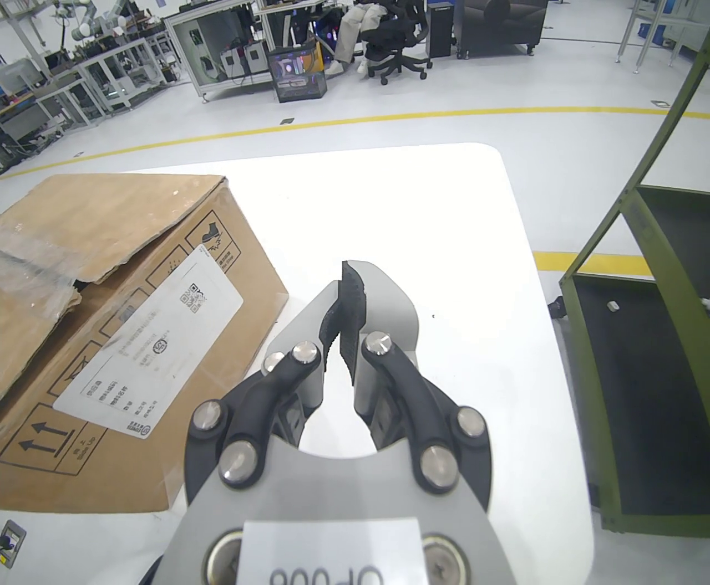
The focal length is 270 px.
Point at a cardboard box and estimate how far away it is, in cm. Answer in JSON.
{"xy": [87, 246], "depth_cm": 17.8}
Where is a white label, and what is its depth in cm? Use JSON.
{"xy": [129, 384], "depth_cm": 16.8}
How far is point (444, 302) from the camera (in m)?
0.291
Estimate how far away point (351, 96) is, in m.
2.445
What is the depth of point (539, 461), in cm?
19.1
